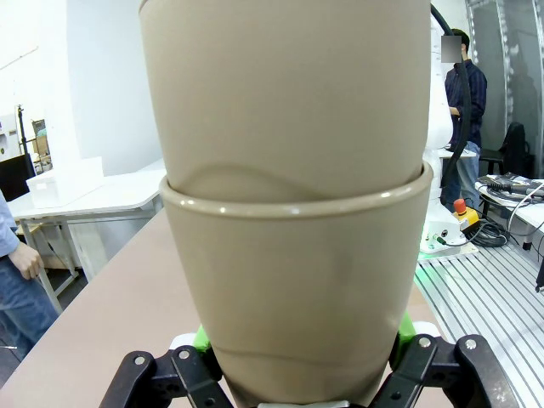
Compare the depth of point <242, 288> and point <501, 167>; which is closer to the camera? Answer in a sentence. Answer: That's point <242, 288>.
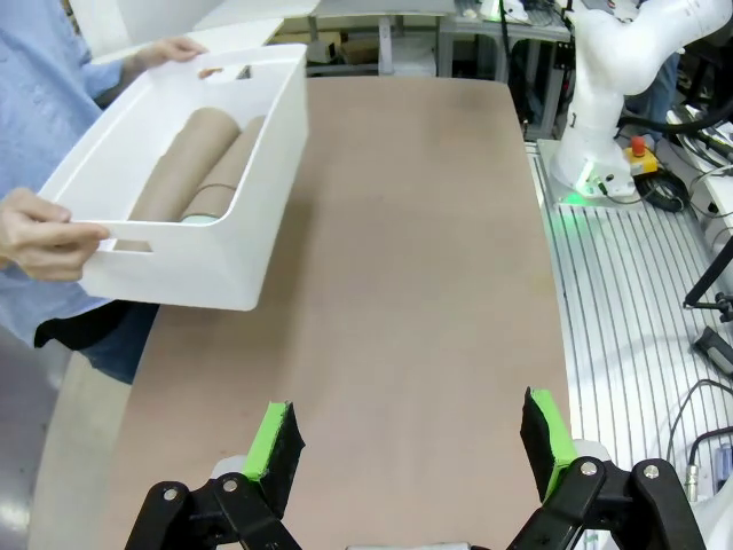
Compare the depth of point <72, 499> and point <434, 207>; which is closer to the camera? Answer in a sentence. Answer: That's point <434, 207>.
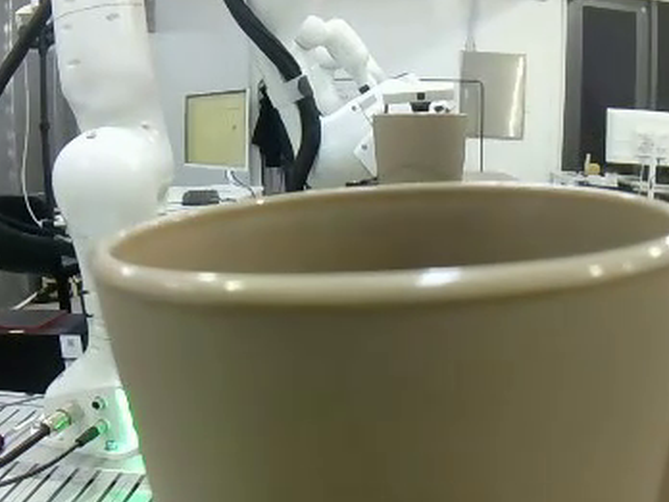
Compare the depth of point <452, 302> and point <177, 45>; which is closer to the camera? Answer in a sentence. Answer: That's point <452, 302>.
